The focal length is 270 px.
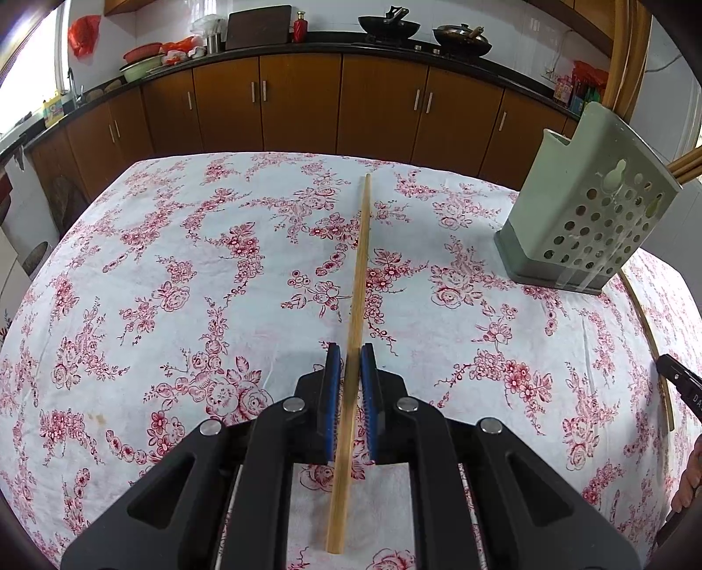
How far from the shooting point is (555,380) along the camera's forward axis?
0.406ft

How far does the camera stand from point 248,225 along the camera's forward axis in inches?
7.27

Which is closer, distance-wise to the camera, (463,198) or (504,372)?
(504,372)

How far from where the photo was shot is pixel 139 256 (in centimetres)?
15.7

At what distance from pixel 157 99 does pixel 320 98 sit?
92.1 cm

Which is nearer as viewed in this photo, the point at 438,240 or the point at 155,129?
the point at 438,240

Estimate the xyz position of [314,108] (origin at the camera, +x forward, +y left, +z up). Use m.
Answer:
(1.048, 0.165, 0.808)

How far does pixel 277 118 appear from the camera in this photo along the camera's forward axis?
1.084 m

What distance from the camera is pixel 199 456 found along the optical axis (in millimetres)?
50

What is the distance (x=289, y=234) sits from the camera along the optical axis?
0.181 m

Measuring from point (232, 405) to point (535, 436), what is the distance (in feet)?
0.510

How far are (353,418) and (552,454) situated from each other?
115 millimetres

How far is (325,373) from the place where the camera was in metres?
0.094

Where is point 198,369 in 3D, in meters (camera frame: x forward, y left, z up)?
(0.115, 0.076, -0.042)

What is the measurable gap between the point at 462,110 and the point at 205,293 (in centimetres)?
130.9

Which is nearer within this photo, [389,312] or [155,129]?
[389,312]

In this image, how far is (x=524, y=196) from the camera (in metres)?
0.161

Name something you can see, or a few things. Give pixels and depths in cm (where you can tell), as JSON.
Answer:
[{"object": "flowered tablecloth", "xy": [175, 307], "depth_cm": 13.5}, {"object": "green holder", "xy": [583, 227]}]
